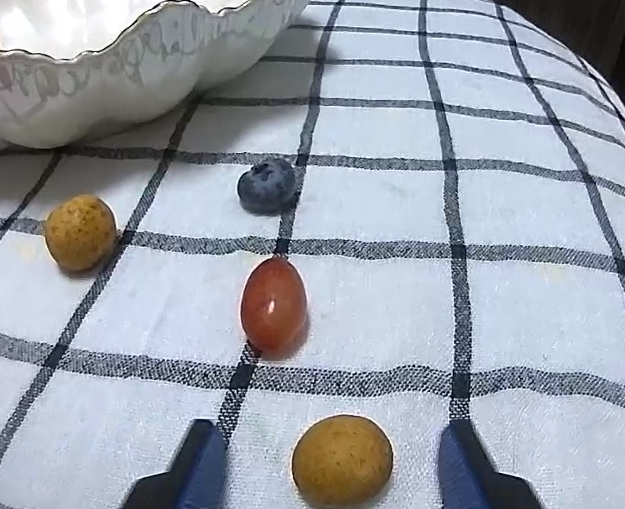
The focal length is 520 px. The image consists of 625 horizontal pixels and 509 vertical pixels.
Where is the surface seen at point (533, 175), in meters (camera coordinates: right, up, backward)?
(0.094, 0.035, -0.205)

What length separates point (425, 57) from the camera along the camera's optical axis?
0.969 ft

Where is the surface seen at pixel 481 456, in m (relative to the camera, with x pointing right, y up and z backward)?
(0.035, -0.041, -0.097)

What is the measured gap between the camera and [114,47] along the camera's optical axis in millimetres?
165

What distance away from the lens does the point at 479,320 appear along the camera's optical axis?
0.151 meters

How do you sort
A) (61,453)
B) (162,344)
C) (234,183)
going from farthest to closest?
(234,183) → (162,344) → (61,453)

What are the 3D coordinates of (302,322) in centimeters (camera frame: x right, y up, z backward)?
(-0.3, -1.9, -14.5)

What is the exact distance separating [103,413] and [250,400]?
1.63 inches

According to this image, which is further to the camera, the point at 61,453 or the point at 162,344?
the point at 162,344

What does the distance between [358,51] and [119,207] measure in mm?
182

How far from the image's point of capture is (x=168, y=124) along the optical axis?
238 millimetres

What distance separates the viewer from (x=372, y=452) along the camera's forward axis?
10.7cm

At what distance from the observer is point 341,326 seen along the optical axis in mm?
152

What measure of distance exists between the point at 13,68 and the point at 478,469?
0.607ft

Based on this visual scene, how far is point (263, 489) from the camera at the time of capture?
11.5 centimetres

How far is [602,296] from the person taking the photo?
15.5 centimetres

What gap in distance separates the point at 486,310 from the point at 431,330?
2.0 cm

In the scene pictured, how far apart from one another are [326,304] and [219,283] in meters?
0.036

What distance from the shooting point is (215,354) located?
5.71 inches

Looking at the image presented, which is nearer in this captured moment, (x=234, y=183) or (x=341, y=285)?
(x=341, y=285)

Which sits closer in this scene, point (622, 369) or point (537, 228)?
point (622, 369)

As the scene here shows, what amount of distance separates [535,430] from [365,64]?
0.230m

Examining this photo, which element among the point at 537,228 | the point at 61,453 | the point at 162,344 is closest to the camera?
the point at 61,453
